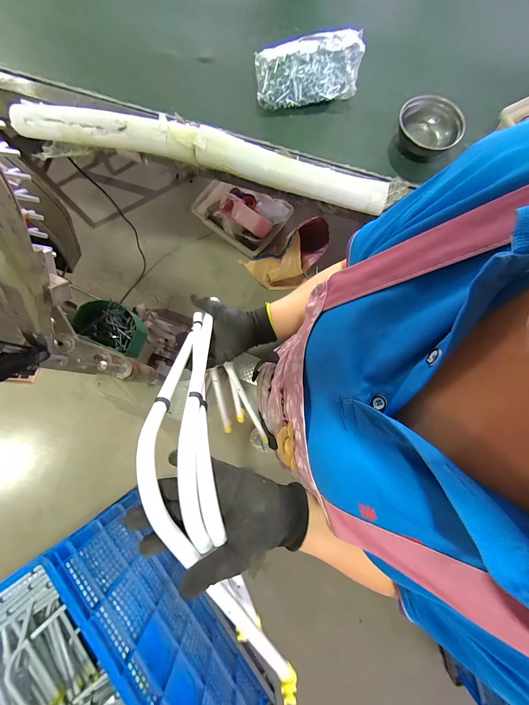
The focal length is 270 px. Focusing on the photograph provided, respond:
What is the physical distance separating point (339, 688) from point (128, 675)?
159.0 centimetres

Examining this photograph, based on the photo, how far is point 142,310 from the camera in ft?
3.32

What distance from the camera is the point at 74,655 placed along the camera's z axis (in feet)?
3.55

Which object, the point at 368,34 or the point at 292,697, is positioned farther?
the point at 368,34

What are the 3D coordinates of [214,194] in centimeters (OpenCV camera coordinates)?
(-29.0, -91.3, 154.8)

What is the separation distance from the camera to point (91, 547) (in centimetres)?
90.2

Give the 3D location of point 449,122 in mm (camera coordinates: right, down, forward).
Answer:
(463, -575, 671)

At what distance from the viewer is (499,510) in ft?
0.45

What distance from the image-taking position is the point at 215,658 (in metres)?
1.02

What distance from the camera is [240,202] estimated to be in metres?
1.46

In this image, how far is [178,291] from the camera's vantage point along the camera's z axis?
58.37 inches

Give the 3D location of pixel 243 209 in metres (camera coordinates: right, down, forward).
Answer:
(-0.117, -0.788, 1.482)

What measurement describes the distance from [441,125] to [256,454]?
4.531 ft

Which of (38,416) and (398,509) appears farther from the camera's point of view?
(38,416)

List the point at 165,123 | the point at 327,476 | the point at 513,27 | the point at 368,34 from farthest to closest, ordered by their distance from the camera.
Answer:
the point at 513,27 > the point at 368,34 > the point at 165,123 > the point at 327,476

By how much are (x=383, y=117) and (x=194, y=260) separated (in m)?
1.07

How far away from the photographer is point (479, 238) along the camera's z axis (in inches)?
6.88

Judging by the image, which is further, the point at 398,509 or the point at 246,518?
the point at 246,518

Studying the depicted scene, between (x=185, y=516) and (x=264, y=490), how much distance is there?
83 millimetres

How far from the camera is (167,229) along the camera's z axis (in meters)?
1.62

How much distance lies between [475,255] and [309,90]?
82.4cm

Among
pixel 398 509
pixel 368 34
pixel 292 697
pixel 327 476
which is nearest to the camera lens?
pixel 398 509

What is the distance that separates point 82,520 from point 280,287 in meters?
1.53
